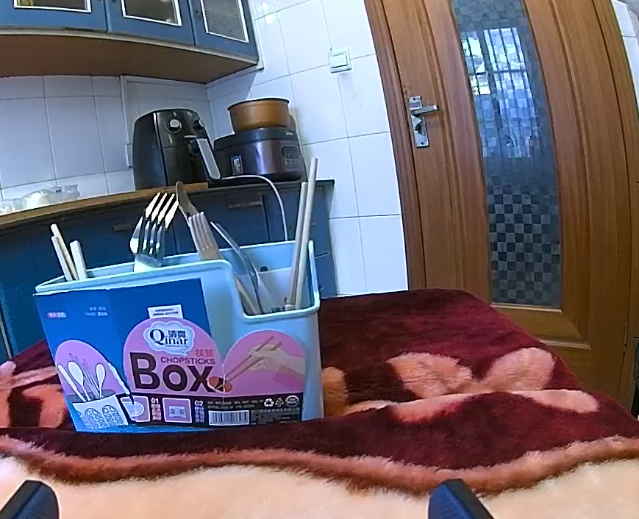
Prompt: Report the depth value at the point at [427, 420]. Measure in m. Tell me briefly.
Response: Close to 0.25 m.

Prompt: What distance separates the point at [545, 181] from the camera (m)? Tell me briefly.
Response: Roughly 1.33 m.

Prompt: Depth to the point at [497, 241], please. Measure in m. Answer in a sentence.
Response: It's about 1.45 m away.

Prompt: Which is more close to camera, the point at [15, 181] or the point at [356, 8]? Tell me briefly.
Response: Going with the point at [15, 181].

